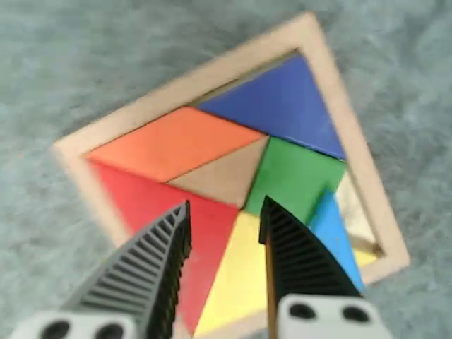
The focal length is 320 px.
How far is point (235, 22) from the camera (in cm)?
13.4
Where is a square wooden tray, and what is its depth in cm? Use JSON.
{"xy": [233, 58], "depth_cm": 13.1}
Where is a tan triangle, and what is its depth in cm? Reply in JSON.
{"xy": [219, 179], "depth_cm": 14.0}
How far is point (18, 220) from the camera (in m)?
0.153
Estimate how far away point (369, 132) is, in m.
0.144
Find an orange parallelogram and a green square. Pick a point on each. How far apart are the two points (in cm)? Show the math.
Orange parallelogram: at (177, 141), depth ≈ 13.6 cm
Green square: at (293, 177), depth ≈ 14.0 cm
Difference in the image plane ≈ 5.3 cm
Depth difference = 14.0 − 13.6 = 0.4 cm
Total distance = √(difference in the image plane² + depth difference²) = √(5.3² + 0.4²) = 5.3 cm
